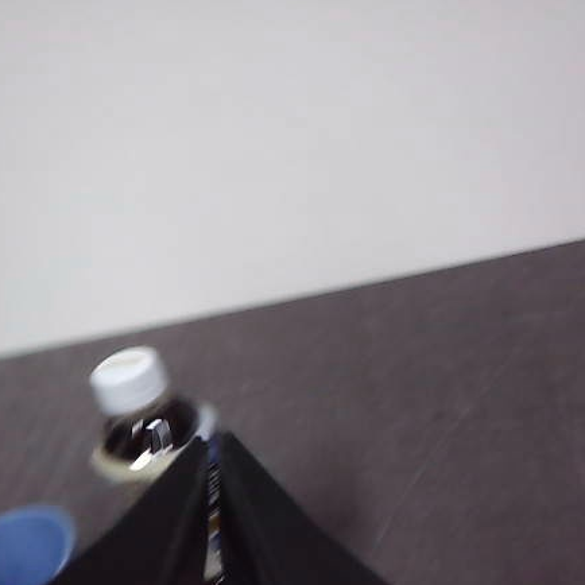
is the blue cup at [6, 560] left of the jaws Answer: Yep
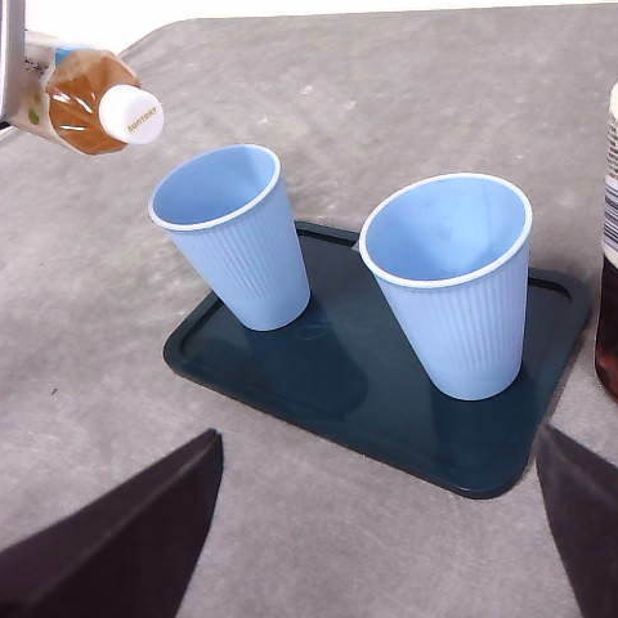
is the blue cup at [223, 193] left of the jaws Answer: Yep
